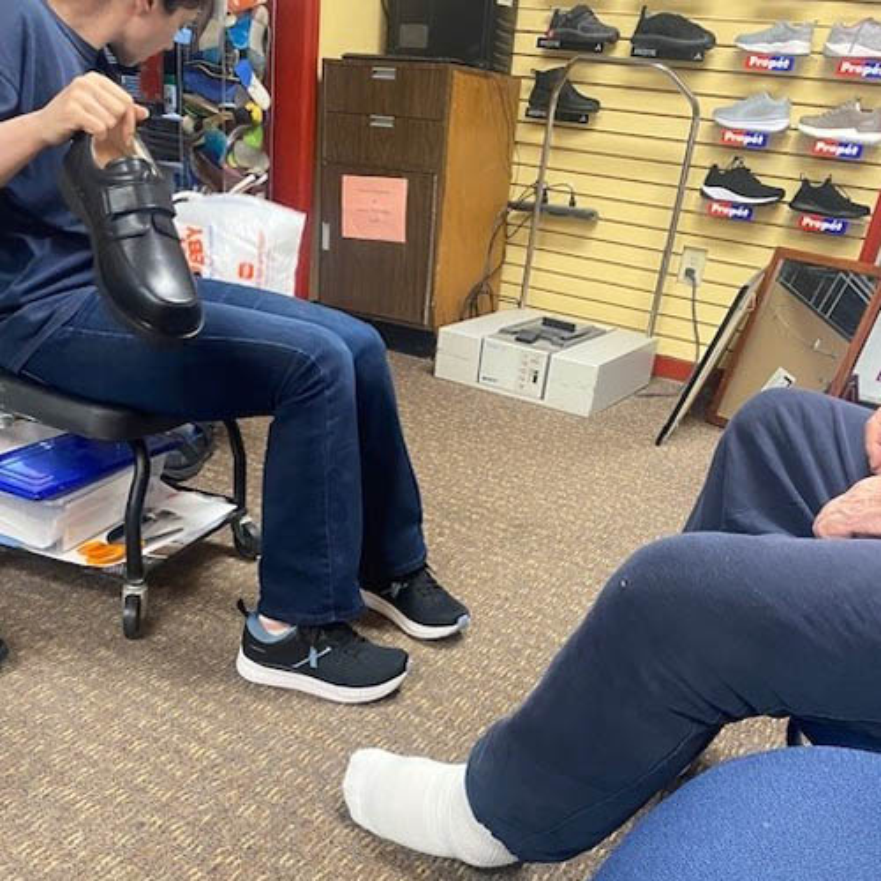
Query: What's the camera's distance to the white plastic bag at [242, 240], in metres? Round it.
Result: 2.8
Query: I need the length of the black sneaker at [323, 663]. Report lengths in metres. Round it.
Result: 0.3
Query: When you look at this picture and think about how far things are from the camera, which would you say is nearer, the black sneaker at [323, 663] or the white sock at [420, 807]?
Result: white sock
